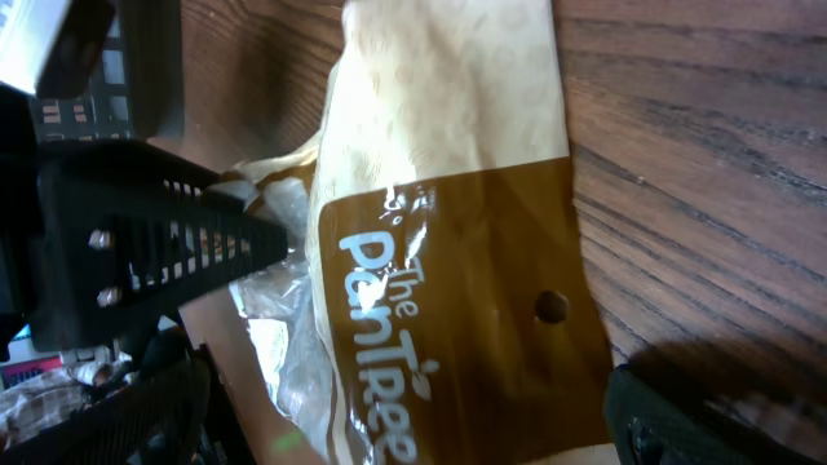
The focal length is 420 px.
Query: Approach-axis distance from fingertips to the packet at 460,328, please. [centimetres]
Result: 1.1
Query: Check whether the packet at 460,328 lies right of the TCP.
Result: Yes
